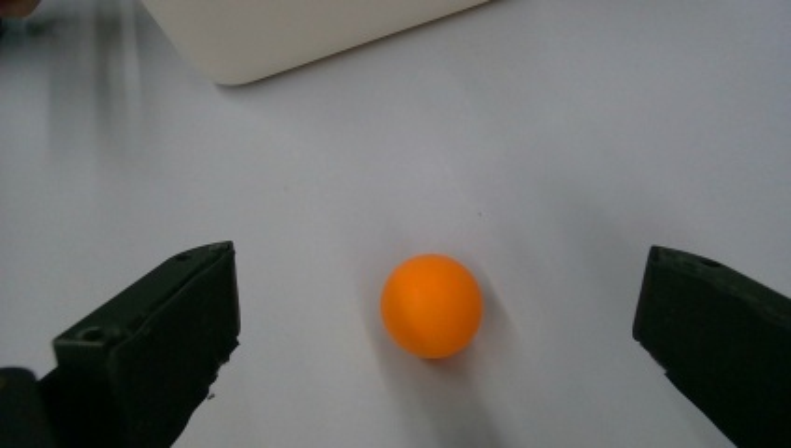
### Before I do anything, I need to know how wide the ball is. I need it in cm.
roughly 3.9 centimetres

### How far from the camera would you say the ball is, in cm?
The ball sits about 14.6 centimetres away.

